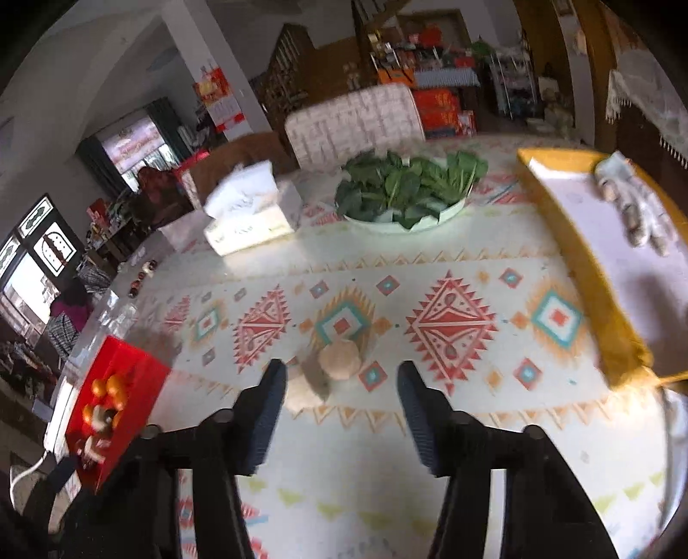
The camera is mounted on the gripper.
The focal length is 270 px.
Is the spot at (137, 267) more remote from the camera than the spot at (521, 183)? True or false?
true
Could you check which is nearer to the camera, the spot at (364, 185) or the spot at (410, 397)?
the spot at (410, 397)
camera to the spot at (393, 164) distance pls
Answer in inches.
11.2 inches
What distance is there between the spot at (560, 284) and the spot at (521, 183), in inches?
7.3 inches
Is the separation between the spot at (250, 118) and the camera under 50 inches? True or false?
false
